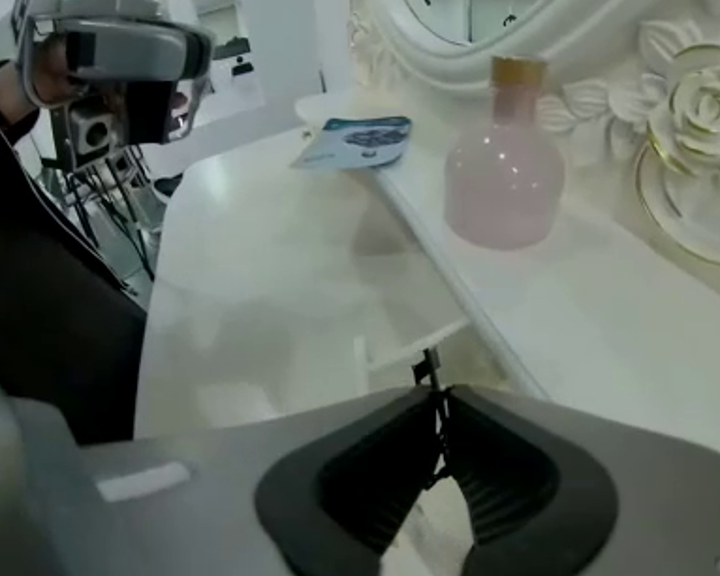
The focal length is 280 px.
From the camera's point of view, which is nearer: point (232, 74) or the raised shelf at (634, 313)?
The raised shelf at (634, 313).
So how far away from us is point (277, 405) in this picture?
23 centimetres.
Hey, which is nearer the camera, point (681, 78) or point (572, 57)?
Point (681, 78).
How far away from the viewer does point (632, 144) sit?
11 centimetres.
